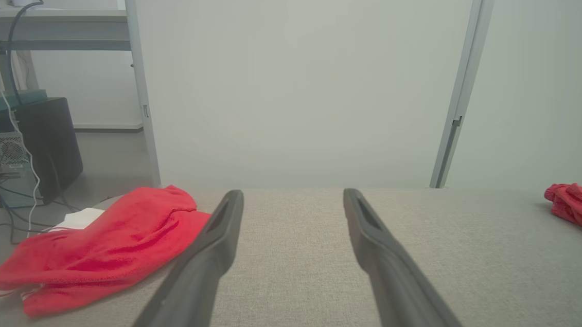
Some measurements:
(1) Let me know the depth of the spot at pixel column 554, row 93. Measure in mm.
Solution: 826 mm
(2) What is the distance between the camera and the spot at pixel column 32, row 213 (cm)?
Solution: 110.8 cm
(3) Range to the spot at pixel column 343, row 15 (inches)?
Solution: 28.4 in
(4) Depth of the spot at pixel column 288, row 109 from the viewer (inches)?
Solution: 31.5 in
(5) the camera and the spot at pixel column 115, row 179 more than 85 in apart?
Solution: no
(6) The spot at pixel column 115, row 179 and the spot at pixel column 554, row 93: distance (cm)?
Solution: 220.0 cm
